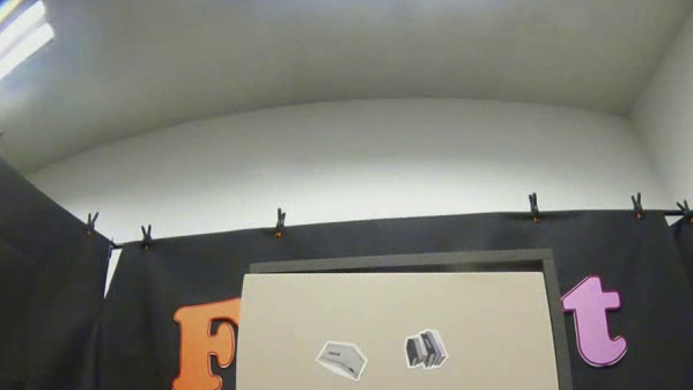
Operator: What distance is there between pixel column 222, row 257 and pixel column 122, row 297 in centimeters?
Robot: 39.6 centimeters
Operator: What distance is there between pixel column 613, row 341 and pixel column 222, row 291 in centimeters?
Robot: 109.0 centimeters
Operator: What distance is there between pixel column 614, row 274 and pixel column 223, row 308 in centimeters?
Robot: 110.6 centimeters
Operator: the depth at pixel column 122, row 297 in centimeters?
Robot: 103.8 centimeters
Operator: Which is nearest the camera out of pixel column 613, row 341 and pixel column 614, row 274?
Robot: pixel column 613, row 341
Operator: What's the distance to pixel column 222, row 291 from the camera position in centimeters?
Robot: 99.8 centimeters
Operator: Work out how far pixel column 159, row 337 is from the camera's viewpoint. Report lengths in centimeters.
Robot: 93.7 centimeters
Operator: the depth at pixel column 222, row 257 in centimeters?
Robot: 107.7 centimeters
